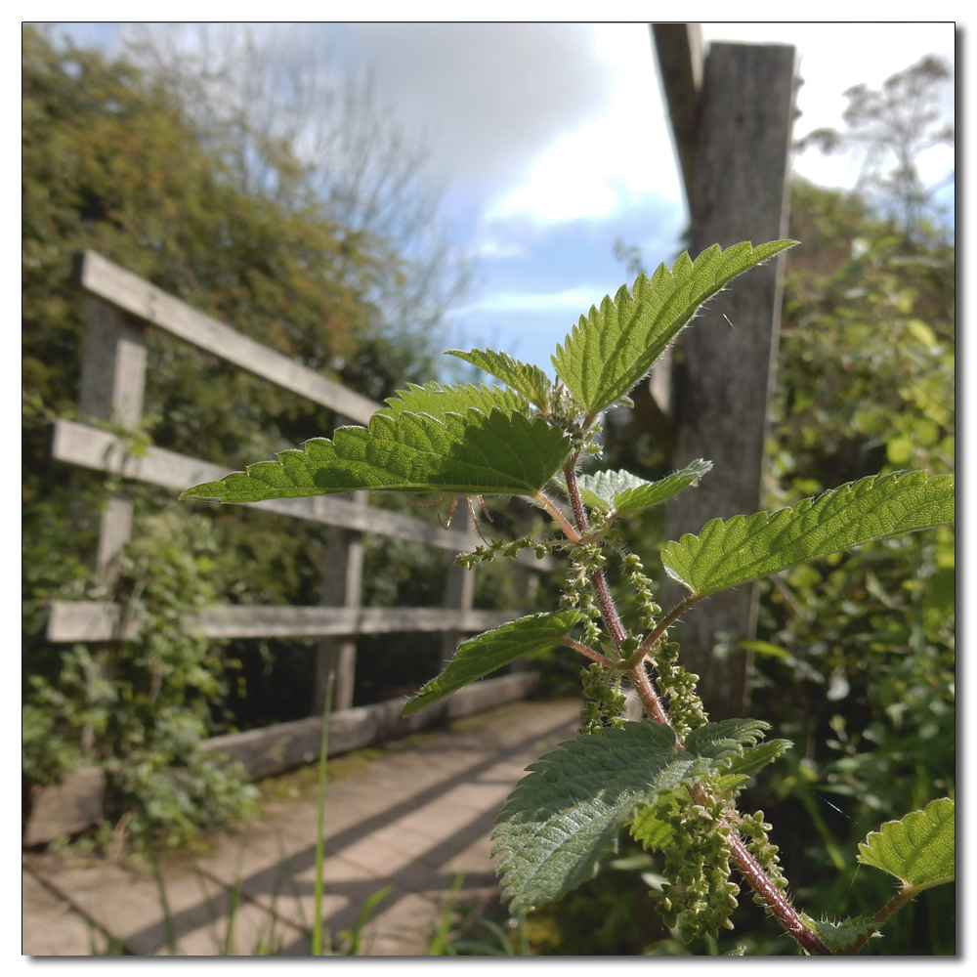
0.3 meters wide hole, the wooden plank at (734, 352) pass or not
Yes

The wooden plank at (734, 352) — depth in meters? Round it.
2.3 meters

